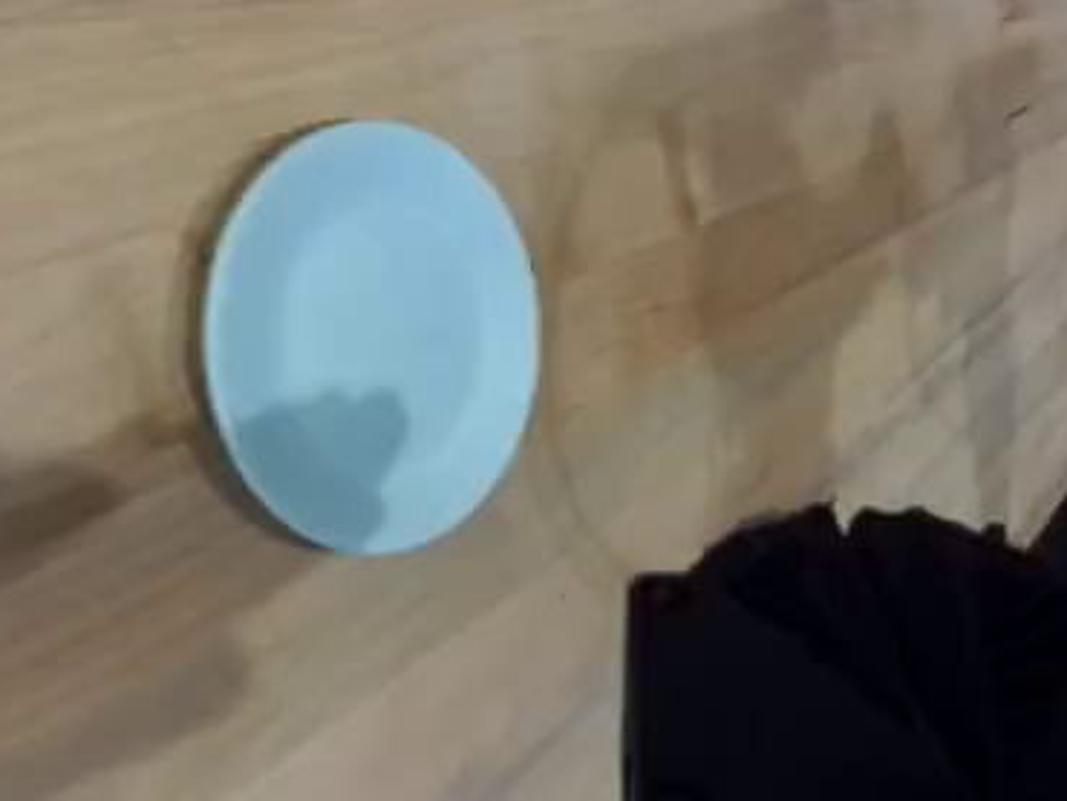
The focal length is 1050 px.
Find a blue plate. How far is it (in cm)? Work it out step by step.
Location: (370, 324)
Edge pixels: (370, 125), (370, 551)
Size in pixels = 551 − 125 = 426 px
True size ≈ 11.2 cm
Depth = focal length × true size ÷ size in pixels = 1050 × 11.2 ÷ 426 = 27.6 cm
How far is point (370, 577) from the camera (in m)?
0.297
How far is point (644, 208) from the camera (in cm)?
38.2
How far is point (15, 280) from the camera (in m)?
0.213
